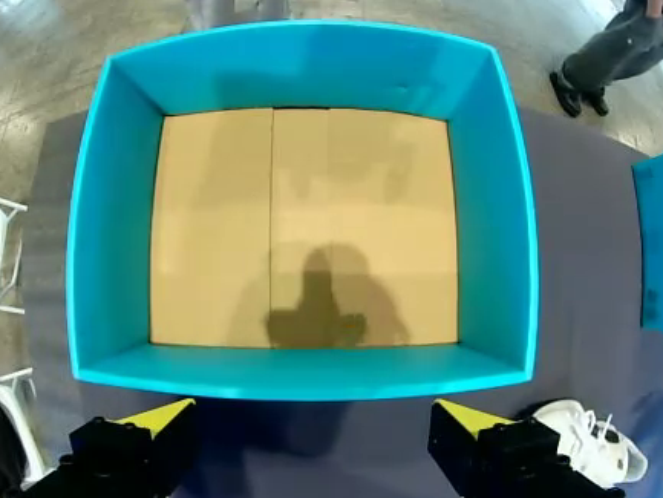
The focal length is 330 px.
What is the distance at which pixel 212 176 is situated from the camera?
0.346 m

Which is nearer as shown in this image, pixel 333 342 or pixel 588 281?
pixel 333 342

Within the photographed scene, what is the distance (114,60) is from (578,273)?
0.615 meters

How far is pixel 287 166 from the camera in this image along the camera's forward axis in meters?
0.351

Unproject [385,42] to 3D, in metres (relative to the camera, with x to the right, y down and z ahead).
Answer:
(0.050, -0.189, 0.249)

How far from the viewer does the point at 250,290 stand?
334mm

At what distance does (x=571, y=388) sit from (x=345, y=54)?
51.6 cm

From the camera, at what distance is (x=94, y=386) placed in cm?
31.4

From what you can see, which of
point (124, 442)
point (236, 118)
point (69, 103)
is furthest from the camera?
point (69, 103)

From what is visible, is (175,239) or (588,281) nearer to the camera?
(175,239)

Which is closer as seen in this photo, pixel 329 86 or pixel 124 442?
pixel 124 442

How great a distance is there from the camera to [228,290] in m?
0.332

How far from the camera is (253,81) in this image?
30.7 centimetres

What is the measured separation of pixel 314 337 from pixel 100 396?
301mm

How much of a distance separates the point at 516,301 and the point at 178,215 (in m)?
0.351

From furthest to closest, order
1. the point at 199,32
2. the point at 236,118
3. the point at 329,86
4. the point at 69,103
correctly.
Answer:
the point at 69,103
the point at 236,118
the point at 329,86
the point at 199,32

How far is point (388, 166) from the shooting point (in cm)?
35.8

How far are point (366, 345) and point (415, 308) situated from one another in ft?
0.219

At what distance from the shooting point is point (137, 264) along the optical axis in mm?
304

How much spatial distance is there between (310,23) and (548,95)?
5.261ft

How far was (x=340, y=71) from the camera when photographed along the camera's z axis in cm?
29.5

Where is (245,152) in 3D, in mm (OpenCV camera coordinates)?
(-96, -112, 351)

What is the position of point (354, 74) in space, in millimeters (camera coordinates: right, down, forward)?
(25, -180, 298)
